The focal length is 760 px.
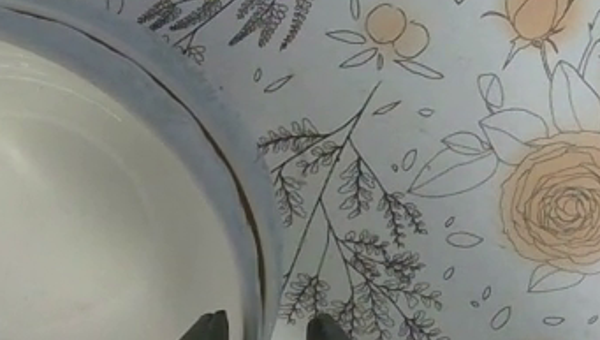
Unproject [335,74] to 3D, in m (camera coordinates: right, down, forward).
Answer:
(0.009, -0.026, 0.212)

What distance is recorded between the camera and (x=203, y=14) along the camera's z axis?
0.212 m

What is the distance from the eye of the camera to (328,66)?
0.695 feet

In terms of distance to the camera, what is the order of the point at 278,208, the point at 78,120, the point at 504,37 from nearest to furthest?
the point at 78,120 → the point at 504,37 → the point at 278,208

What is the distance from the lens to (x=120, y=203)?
0.185 m

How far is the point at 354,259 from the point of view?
8.96 inches

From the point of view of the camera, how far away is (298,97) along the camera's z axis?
21.6 centimetres

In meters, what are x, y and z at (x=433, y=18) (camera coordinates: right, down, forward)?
(0.035, -0.039, 0.204)

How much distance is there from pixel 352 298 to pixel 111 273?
0.077 m

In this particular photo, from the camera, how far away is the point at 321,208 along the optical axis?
0.224m

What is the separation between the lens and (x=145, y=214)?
0.184m

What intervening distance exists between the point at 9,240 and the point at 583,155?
15.2 centimetres

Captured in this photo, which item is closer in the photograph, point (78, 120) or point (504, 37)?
point (78, 120)

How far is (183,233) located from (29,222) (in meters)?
0.040

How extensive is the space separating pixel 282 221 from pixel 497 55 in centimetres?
7.6

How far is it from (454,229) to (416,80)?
0.147 feet

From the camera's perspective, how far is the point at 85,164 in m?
0.183

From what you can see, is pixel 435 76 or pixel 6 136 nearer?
pixel 6 136

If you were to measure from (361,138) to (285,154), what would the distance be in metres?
0.022

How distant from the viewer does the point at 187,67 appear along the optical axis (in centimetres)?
20.5

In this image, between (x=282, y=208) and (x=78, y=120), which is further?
(x=282, y=208)

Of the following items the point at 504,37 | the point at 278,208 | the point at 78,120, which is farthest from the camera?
the point at 278,208

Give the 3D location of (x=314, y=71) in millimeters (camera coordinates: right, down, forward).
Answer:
(4, -27, 213)
